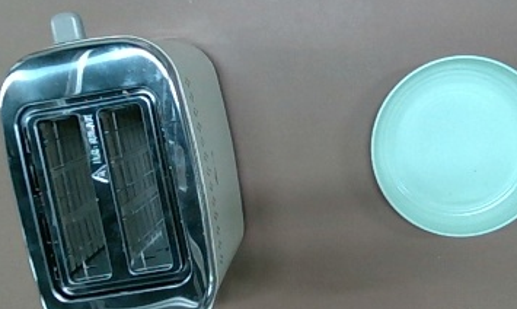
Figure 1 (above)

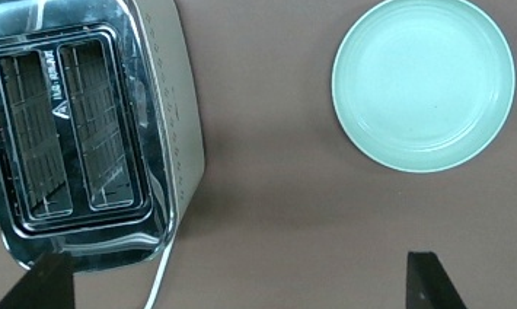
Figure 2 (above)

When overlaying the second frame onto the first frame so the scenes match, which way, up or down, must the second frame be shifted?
down
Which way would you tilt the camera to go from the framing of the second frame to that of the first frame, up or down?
up
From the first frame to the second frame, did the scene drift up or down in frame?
up
